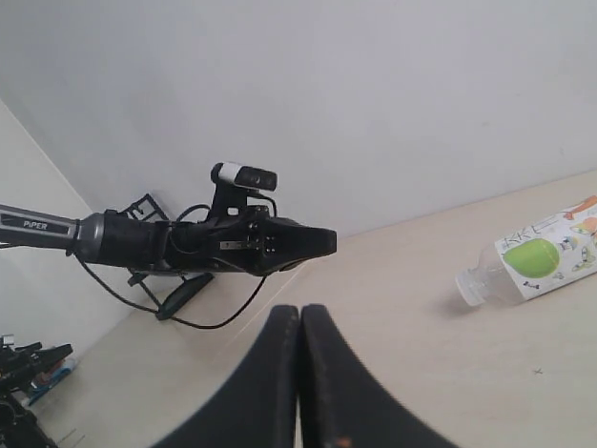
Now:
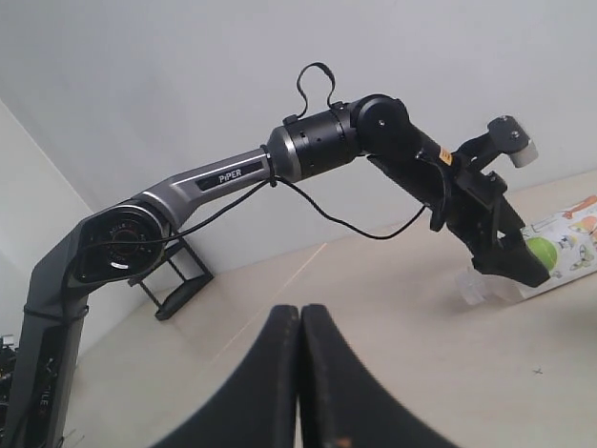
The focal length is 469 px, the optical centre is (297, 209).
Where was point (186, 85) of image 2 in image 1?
[186, 85]
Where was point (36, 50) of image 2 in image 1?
[36, 50]
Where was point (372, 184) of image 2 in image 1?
[372, 185]
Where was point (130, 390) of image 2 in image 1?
[129, 390]
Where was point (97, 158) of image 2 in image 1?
[97, 158]
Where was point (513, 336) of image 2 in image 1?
[514, 337]
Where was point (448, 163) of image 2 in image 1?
moved
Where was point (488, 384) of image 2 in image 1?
[489, 385]
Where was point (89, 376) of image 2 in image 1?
[88, 377]
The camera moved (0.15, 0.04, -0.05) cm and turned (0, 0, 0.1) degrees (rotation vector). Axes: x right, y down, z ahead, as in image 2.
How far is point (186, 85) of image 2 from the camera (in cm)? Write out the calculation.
In image 1: (186, 85)
Lens distortion: small
Without the rotation = (186, 85) rotated by (0, 0, -0.1) degrees = (186, 85)
Shift in x = 186 - 186 = 0 px, too small to triangulate
Estimated depth ≈ 113.1 cm
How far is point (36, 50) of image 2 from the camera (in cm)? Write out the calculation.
In image 1: (36, 50)
Lens distortion: small
Without the rotation = (36, 50) rotated by (0, 0, -0.1) degrees = (36, 50)
Shift in x = 36 - 36 = 0 px, too small to triangulate
Estimated depth ≈ 147.3 cm
